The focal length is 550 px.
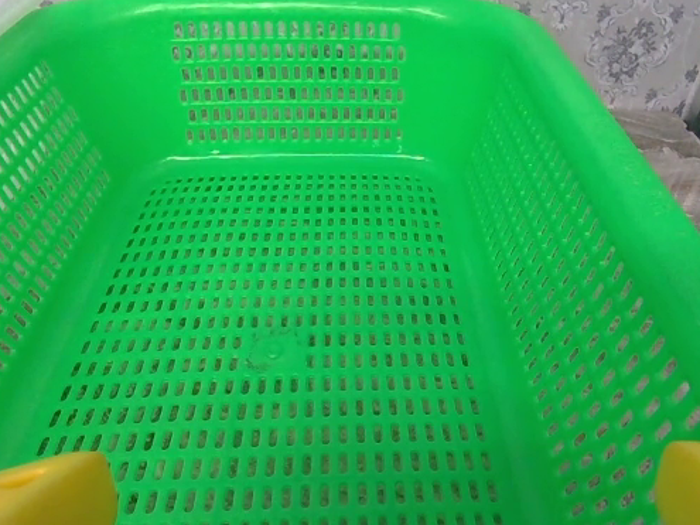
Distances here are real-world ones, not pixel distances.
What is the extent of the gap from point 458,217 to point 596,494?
171 millimetres

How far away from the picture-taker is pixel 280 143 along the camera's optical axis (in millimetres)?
335

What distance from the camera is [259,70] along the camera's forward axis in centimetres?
31.2

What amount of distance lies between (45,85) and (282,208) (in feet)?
0.41

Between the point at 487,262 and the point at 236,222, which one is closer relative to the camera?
the point at 487,262

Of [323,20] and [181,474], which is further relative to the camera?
[323,20]

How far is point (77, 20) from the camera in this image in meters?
0.27

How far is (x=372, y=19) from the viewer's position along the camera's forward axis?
30.0 centimetres

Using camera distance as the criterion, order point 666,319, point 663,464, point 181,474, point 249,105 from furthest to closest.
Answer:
point 249,105, point 181,474, point 666,319, point 663,464

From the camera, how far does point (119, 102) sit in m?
0.30

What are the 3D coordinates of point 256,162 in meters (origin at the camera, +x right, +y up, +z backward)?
(-0.056, 0.060, -0.336)

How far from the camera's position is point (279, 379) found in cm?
22.9

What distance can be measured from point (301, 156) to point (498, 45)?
0.13m

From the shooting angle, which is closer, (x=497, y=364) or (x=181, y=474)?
(x=181, y=474)

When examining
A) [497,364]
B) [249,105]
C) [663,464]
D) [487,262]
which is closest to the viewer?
[663,464]

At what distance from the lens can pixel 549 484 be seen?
188 millimetres

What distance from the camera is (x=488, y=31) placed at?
0.29m

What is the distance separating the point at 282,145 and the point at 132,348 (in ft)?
0.50

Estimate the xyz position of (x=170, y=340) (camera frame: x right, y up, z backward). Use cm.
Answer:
(-7.7, -3.4, -24.3)

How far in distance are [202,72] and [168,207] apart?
7.6cm

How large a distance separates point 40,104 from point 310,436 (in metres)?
0.19

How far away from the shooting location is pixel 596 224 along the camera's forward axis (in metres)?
0.18

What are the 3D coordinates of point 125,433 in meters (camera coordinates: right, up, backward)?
(-0.084, -0.064, -0.210)
